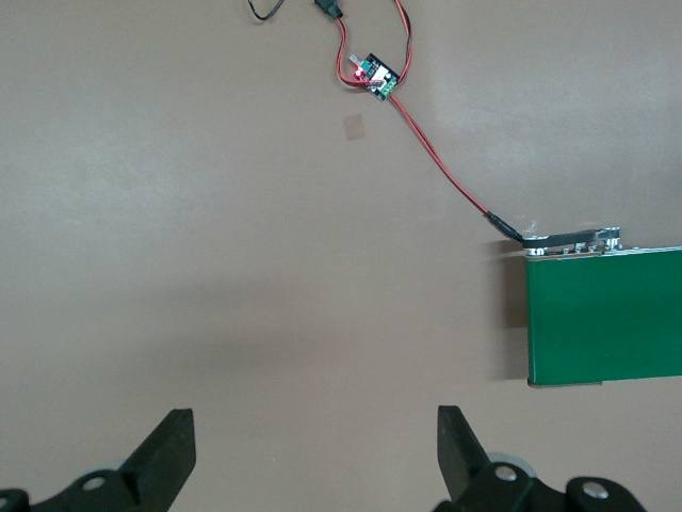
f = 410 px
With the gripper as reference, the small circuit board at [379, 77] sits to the right.
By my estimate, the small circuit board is 50 centimetres from the camera.
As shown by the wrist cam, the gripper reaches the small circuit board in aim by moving up.
